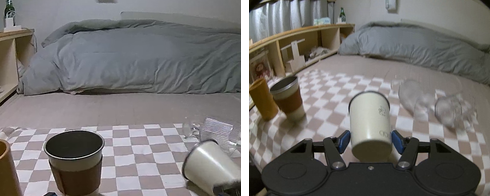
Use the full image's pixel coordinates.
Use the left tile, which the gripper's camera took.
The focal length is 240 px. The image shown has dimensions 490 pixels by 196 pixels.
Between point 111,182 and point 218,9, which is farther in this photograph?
point 218,9

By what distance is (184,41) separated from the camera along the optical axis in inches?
51.54

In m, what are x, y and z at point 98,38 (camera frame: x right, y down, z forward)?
(-0.122, -0.326, 1.255)

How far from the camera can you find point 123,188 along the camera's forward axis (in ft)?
1.215

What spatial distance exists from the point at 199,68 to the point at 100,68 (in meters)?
0.523

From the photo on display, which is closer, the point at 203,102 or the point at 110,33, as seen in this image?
the point at 203,102

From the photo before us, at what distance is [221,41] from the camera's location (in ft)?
4.396

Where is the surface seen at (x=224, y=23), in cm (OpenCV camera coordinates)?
(70.7, -54.8, 148.4)

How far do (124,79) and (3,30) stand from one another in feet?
3.087

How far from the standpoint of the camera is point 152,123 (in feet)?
2.697

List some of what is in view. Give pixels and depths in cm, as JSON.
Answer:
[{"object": "grey blanket", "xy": [169, 61], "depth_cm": 118.6}, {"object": "brown sleeve", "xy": [78, 183], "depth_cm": 29.4}]

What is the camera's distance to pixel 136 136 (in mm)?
552

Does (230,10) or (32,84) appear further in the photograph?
(230,10)

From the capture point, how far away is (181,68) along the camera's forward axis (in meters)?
1.180

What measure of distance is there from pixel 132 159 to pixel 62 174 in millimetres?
198

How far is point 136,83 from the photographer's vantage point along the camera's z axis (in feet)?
3.783

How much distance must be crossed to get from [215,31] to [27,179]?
4.636 ft

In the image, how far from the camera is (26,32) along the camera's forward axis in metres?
1.297
